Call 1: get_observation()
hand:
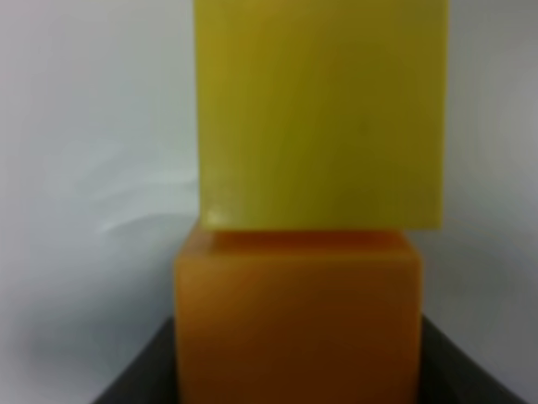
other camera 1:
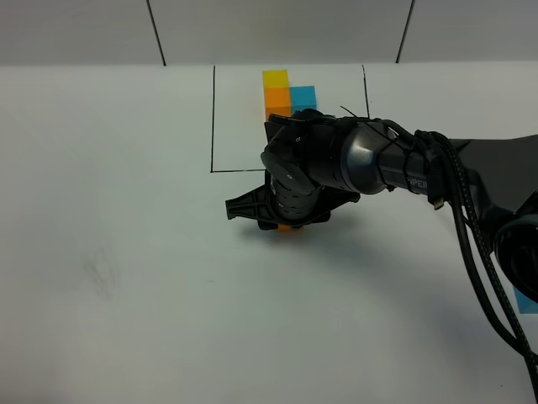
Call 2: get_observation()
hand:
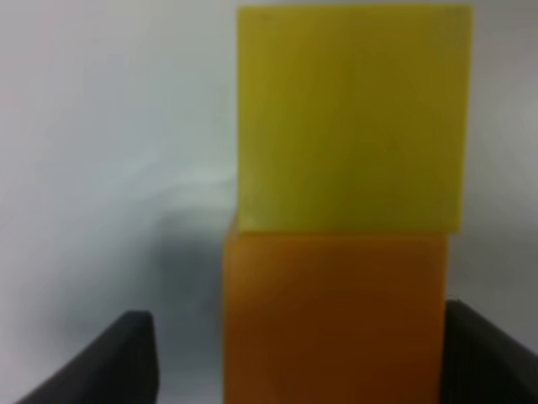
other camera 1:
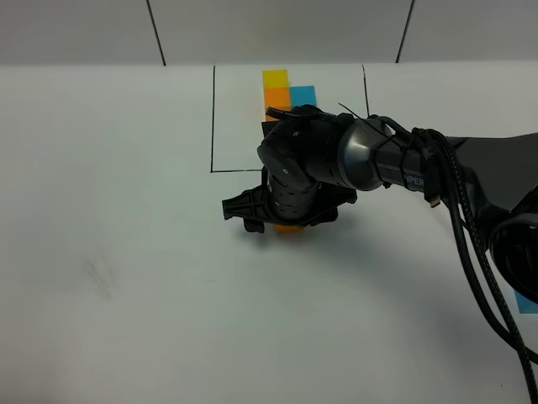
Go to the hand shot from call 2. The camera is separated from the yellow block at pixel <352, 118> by 9.5 cm.
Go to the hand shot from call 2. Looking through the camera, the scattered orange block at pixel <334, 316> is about 10.4 cm away.
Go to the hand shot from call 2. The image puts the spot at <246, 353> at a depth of 10.4 cm.
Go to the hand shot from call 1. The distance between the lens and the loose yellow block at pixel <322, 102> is 9.5 cm.
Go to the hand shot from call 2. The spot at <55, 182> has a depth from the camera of 12.7 cm.
